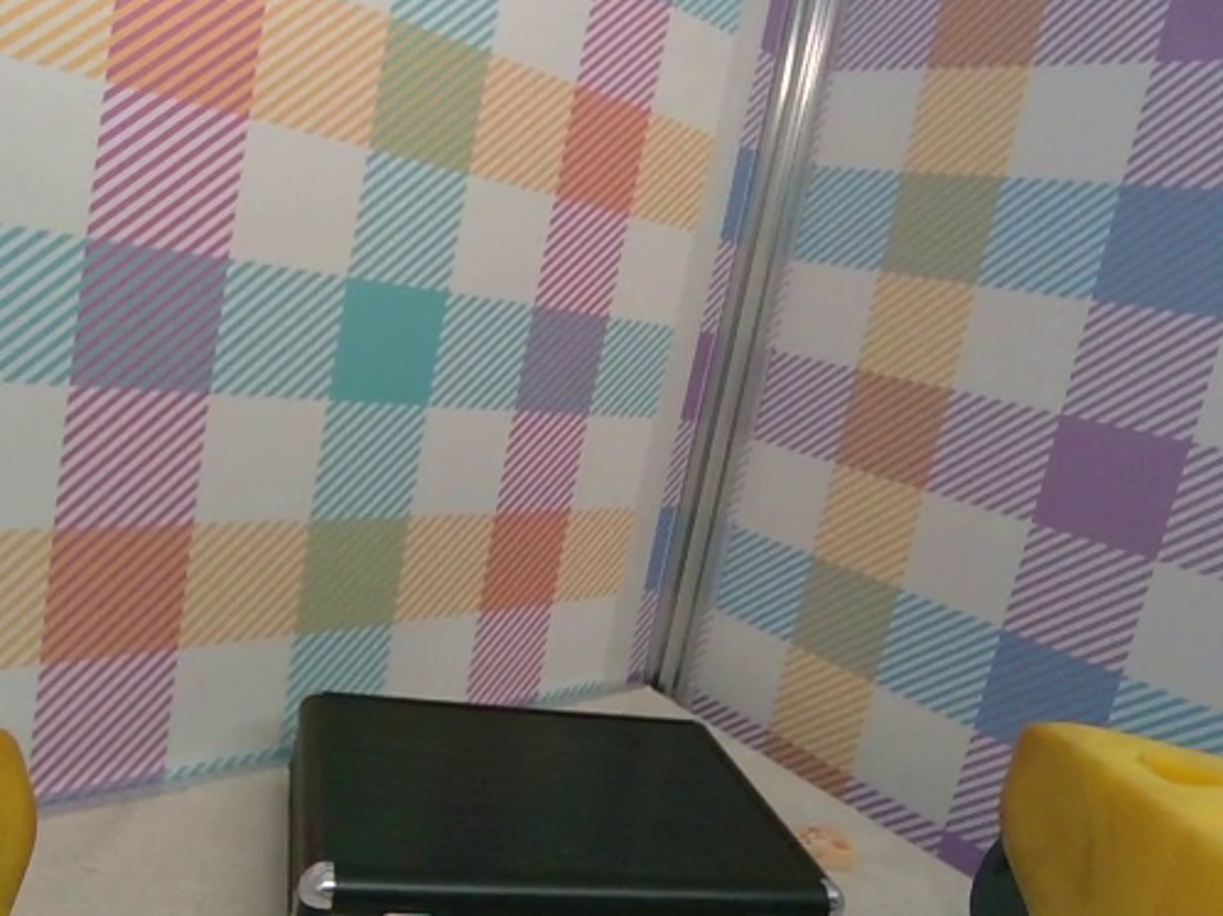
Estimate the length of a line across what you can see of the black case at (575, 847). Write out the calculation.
True size ~ 29.7 cm
Edges: (291, 841), (807, 852)
Size in the image = sqrt((807 - 291)**2 + (852 - 841)**2) = 516 px
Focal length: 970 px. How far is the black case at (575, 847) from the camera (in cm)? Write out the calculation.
Depth = focal length * true size / size in the image = 970 * 29.7 / 516 = 55.8 cm
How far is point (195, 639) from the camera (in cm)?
65.4
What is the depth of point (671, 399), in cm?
93.0
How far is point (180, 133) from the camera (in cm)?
57.6
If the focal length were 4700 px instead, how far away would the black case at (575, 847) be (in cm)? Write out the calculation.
Depth = focal length * true size / size in the image = 4700 * 29.7 / 516 = 270.5 cm
